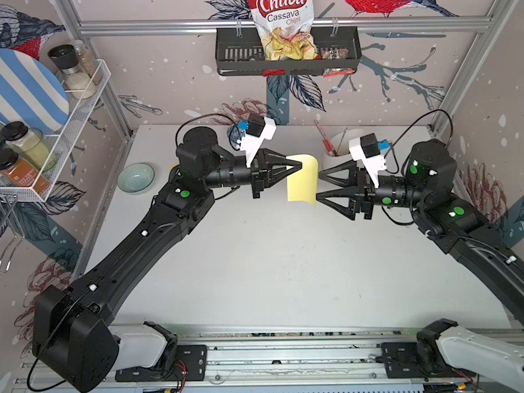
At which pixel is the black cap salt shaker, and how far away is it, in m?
(66, 58), 0.797 m
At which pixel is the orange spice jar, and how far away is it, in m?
(6, 162), 0.599 m
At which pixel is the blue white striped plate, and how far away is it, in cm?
(9, 86), 70.6 cm
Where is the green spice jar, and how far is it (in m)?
(27, 142), 0.652 m
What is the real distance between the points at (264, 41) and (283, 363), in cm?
81.6
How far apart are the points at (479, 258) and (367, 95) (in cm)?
81.4
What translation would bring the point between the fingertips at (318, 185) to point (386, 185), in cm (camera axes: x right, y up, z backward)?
11.5, 0.5, 5.1
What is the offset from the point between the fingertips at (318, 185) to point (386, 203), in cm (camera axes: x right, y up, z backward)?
11.7, -2.8, 4.4
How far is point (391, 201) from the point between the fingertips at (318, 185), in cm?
13.6
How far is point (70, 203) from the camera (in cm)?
95.5
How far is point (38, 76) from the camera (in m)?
0.78
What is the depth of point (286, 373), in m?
0.74
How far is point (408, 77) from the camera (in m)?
1.15
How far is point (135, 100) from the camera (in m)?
1.19
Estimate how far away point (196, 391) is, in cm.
72.0
